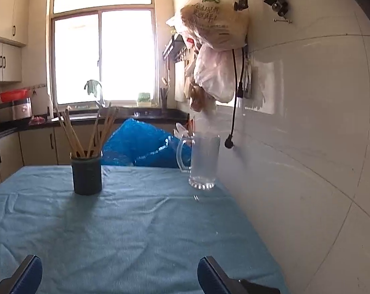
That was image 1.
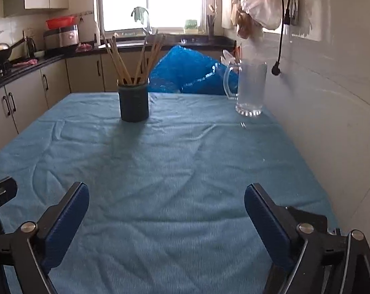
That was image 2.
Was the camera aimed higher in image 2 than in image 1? No.
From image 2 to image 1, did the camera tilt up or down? Up.
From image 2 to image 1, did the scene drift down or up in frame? Down.
